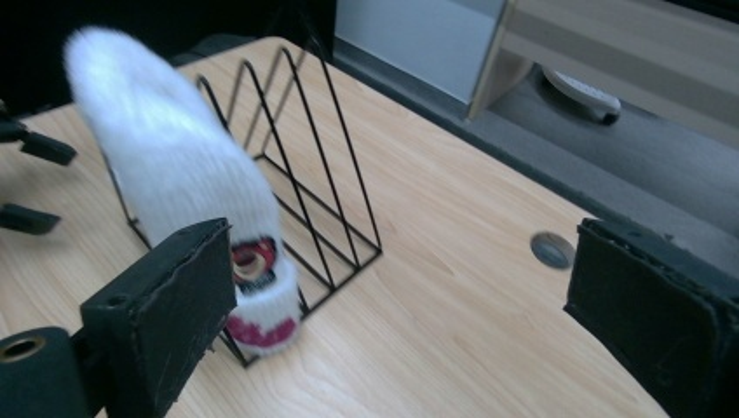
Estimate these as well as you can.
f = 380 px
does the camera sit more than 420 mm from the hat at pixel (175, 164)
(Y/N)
N
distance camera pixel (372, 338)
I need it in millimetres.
315 mm
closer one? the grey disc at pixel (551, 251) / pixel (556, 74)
the grey disc at pixel (551, 251)
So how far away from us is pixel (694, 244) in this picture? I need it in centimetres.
123.6 cm
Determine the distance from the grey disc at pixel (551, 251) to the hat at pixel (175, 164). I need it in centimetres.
36.4 cm
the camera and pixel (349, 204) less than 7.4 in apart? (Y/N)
N
